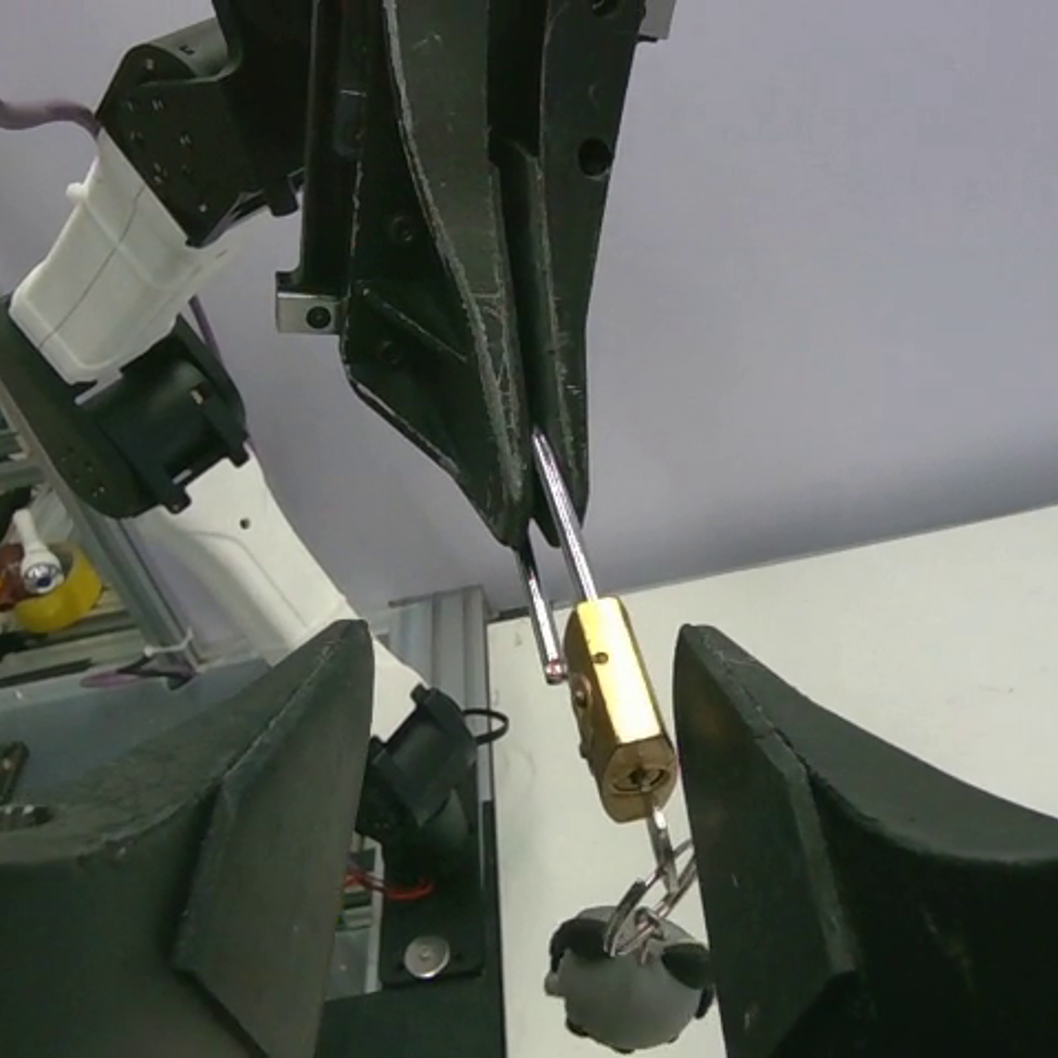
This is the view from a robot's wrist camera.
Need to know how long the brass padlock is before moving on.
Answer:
3.3 cm
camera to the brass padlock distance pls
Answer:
13.8 cm
